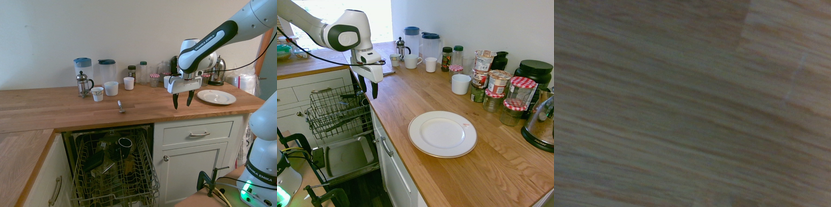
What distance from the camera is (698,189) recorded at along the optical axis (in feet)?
0.631

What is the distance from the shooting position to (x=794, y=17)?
19.8 centimetres

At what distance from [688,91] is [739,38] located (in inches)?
1.00

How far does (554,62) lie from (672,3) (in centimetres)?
4.6

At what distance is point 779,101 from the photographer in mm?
195

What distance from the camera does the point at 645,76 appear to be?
19.5 cm

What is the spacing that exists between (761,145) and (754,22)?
0.043 meters

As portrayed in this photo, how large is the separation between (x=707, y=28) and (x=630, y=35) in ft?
0.088

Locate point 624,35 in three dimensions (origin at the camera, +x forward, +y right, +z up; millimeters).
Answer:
(196, -23, 24)

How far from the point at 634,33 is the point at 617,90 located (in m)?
0.020

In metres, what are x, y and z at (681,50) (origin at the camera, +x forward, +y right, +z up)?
(0.196, -0.004, 0.018)

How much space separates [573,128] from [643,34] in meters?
0.040

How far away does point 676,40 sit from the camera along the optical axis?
196 millimetres

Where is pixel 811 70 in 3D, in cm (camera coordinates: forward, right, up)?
(19.6, 4.1, 1.1)

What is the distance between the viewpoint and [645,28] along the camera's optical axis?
19.6 cm

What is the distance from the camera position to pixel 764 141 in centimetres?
19.4

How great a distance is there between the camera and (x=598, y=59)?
0.639ft

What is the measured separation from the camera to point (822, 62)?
197 millimetres
